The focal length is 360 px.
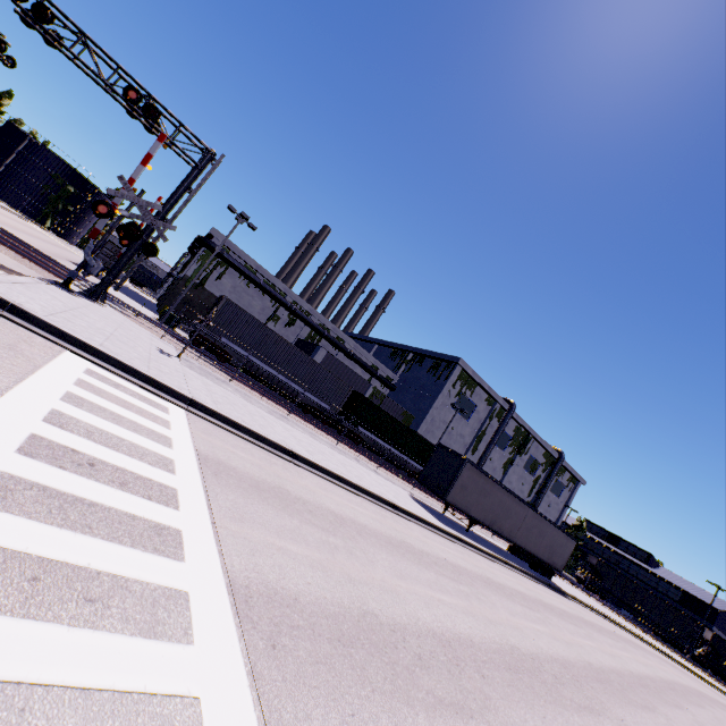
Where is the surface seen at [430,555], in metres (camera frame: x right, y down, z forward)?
(2.14, 6.10, 11.52)

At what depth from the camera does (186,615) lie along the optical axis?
127 inches

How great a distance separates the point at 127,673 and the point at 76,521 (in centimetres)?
164

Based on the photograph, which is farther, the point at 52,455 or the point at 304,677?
the point at 52,455

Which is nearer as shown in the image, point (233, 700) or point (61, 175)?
point (233, 700)

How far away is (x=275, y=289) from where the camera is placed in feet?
143

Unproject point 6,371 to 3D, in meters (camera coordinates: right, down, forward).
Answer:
(-5.34, 0.13, 5.43)

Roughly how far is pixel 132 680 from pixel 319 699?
1.67m

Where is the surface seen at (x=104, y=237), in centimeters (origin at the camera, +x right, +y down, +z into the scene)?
(-1055, -512, 1484)

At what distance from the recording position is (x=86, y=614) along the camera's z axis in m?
2.67

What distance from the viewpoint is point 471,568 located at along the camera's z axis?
13648 millimetres

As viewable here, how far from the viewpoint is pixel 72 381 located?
21.8 feet

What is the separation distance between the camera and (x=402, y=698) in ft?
13.1

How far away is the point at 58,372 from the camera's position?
6.65m

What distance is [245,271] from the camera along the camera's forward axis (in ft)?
131

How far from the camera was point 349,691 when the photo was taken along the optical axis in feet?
11.8

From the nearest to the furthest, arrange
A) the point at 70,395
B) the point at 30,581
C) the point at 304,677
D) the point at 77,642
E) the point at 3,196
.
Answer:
1. the point at 77,642
2. the point at 30,581
3. the point at 304,677
4. the point at 70,395
5. the point at 3,196

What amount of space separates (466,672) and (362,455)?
21659mm

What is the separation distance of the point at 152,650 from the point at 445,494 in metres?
20.1

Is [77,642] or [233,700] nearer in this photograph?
[77,642]

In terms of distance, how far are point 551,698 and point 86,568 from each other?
812cm

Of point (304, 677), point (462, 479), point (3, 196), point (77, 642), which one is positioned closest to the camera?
point (77, 642)

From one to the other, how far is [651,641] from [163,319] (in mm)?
50416
